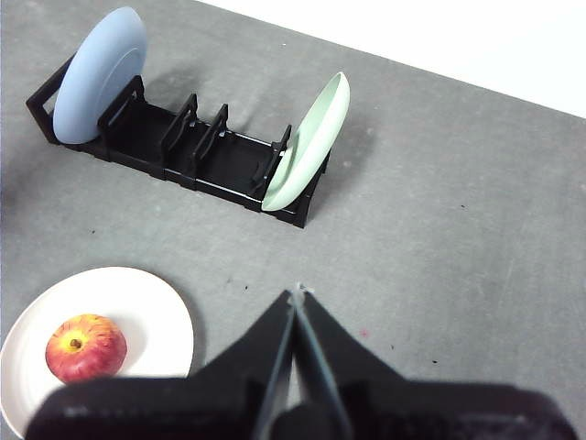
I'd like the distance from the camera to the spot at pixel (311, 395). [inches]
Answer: 3.9 in
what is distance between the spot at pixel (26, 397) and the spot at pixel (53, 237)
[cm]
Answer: 19.6 cm
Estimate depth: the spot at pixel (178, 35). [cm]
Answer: 77.6 cm
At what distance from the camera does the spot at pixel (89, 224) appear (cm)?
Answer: 55.6 cm
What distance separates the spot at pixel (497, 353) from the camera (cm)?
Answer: 52.0 cm
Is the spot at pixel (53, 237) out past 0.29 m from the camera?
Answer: Yes
